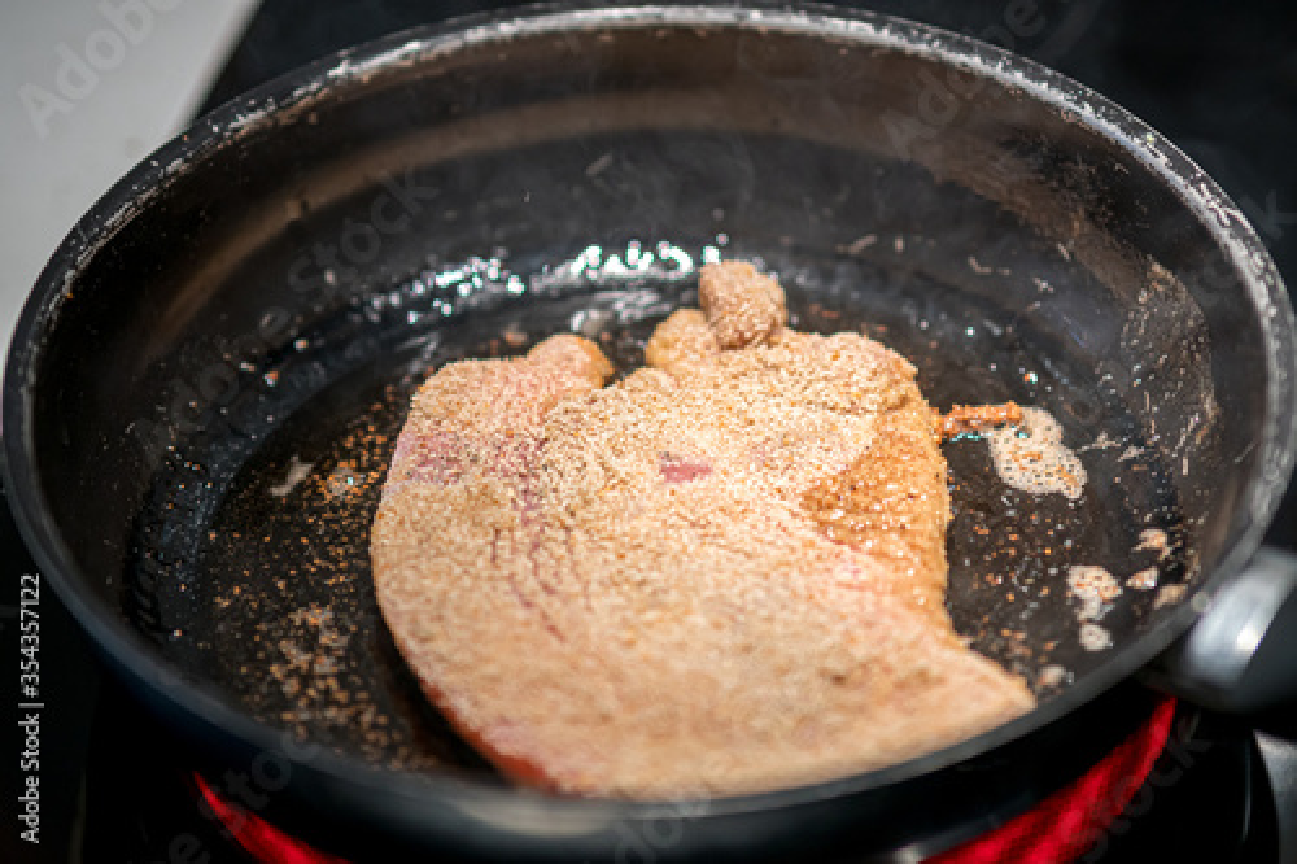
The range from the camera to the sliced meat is 14.0 in.
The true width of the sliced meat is 5.0 in.
